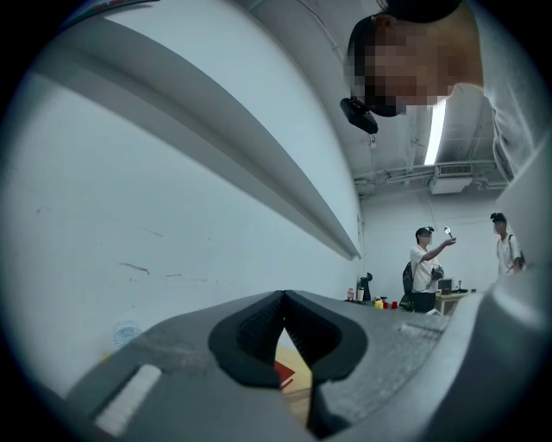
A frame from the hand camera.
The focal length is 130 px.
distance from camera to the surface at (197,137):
0.34 m.
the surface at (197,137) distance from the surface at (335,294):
1.77 m.
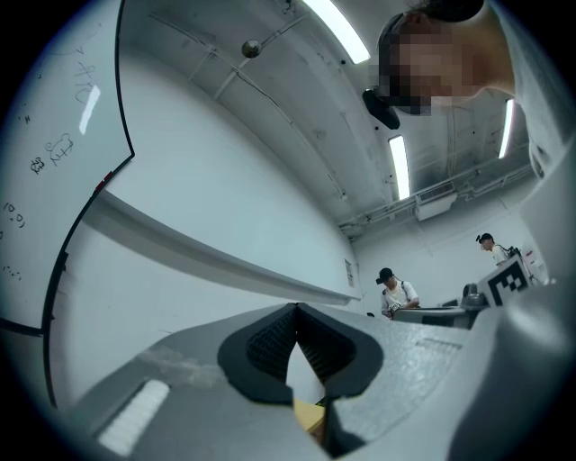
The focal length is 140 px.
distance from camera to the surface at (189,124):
0.75 m.
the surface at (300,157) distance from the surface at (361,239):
2.65 m.
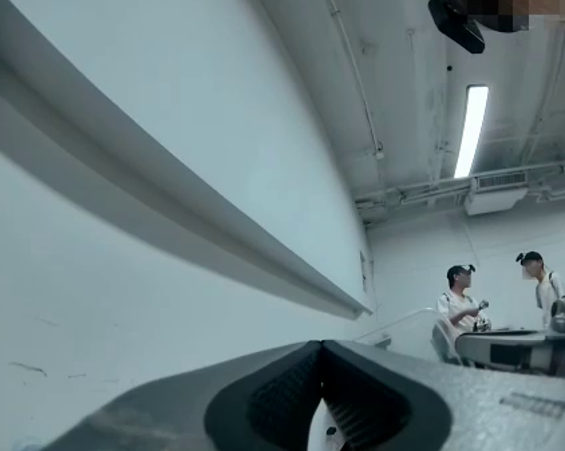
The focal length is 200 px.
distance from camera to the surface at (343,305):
1.91 m.
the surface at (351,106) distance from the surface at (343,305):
2.00 m.
